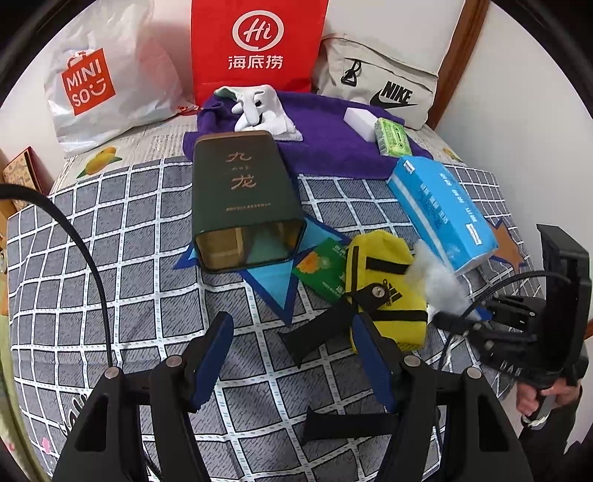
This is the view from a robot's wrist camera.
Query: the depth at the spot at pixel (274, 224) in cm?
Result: Roughly 15.1 cm.
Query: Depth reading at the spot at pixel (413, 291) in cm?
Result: Roughly 17.7 cm.
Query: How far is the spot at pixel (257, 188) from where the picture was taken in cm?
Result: Roughly 15.8 cm.
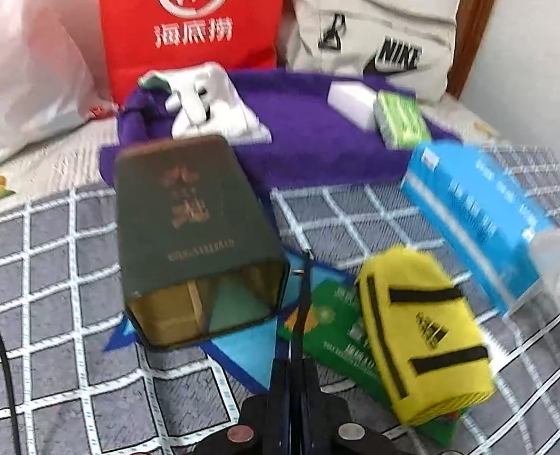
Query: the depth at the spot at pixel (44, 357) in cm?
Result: Roughly 15.0 cm.
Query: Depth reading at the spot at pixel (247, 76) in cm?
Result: Roughly 39.2 cm.
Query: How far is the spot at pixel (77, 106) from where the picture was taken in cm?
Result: Roughly 32.1 cm.
